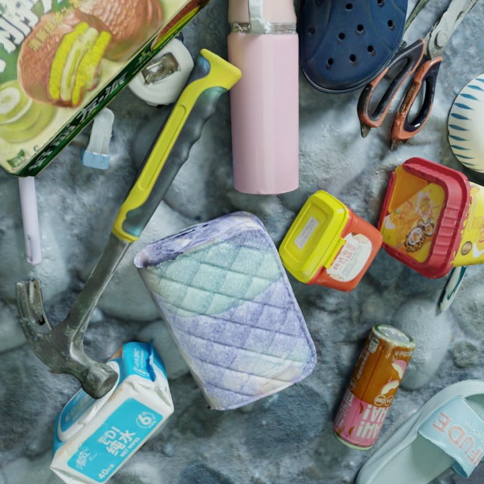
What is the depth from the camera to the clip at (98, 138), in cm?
56.9
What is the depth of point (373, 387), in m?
0.721
